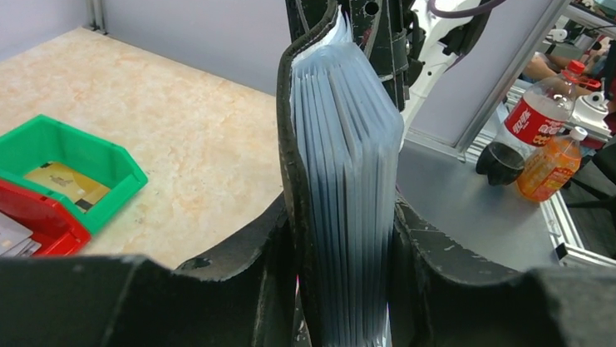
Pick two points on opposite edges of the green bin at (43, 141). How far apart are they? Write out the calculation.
True span ≈ 18.6 cm
Edge pixels: (7, 132), (125, 202)
Span in pixels = √((125 − 7)² + (202 − 132)²) = 137 px
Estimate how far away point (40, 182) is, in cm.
53.7
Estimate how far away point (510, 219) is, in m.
0.825
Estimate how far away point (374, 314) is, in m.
0.101
